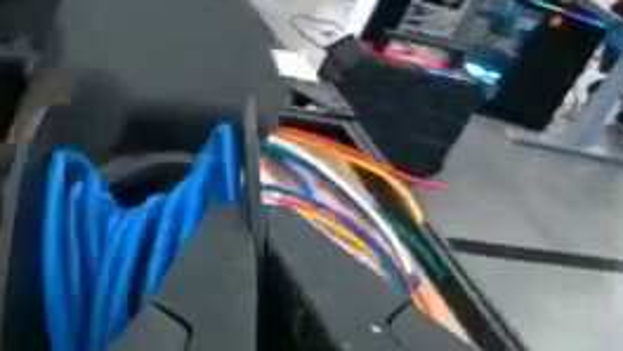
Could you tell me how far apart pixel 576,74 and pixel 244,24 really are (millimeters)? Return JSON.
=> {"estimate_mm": 3287}
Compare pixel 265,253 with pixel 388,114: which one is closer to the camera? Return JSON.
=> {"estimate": "pixel 265,253"}
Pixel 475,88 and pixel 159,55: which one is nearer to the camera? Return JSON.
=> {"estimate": "pixel 159,55"}
